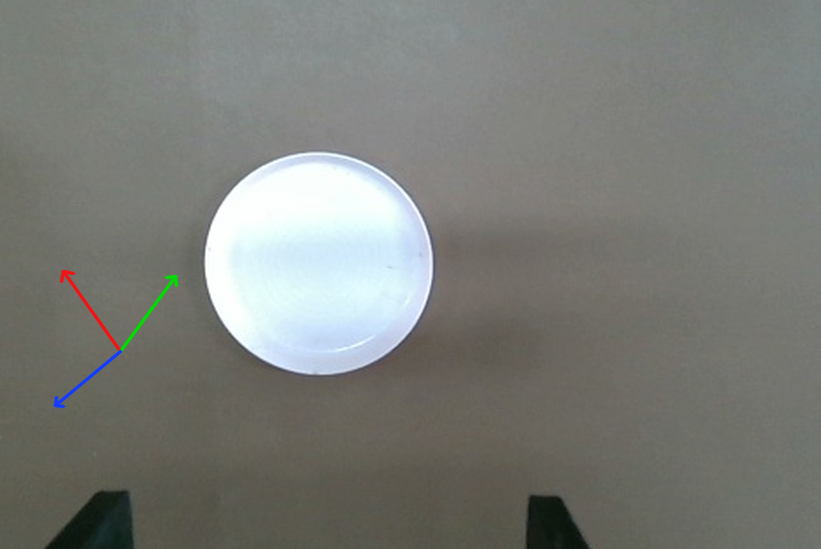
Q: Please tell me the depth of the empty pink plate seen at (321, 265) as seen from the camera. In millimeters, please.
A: 563 millimeters.
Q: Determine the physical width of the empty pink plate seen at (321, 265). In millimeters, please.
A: 185 millimeters.
